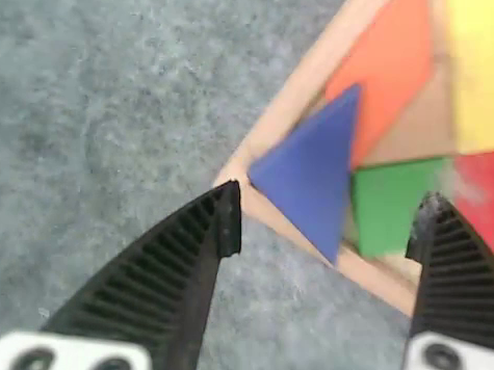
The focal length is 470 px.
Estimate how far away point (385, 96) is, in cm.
15.8
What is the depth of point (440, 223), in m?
0.11
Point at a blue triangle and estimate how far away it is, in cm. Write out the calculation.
Pixel: (303, 176)
Endpoints: (252, 165), (348, 174)
Apparent span = sqrt((348 - 252)^2 + (174 - 165)^2) = 96 px
Physical span: about 3.3 cm
Distance from the camera = focal length * physical span / apparent span = 470 * 3.3 / 96 = 16.2 cm
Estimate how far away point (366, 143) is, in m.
0.16
